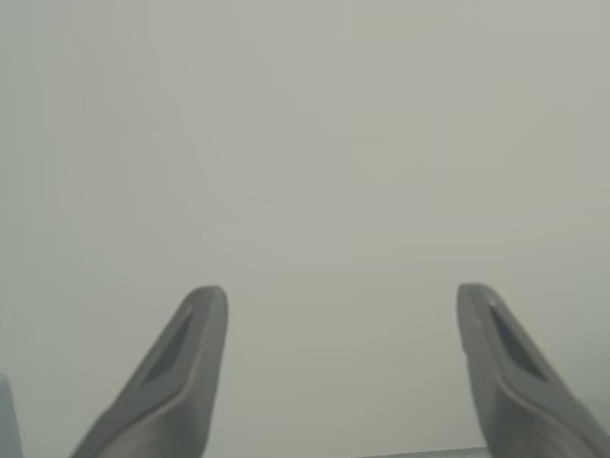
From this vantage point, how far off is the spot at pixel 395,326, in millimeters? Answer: 732
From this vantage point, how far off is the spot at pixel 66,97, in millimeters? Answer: 589
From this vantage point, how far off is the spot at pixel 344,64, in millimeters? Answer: 617
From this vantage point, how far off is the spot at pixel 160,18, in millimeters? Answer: 578
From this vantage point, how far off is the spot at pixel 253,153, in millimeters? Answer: 633
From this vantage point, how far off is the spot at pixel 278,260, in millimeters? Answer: 678
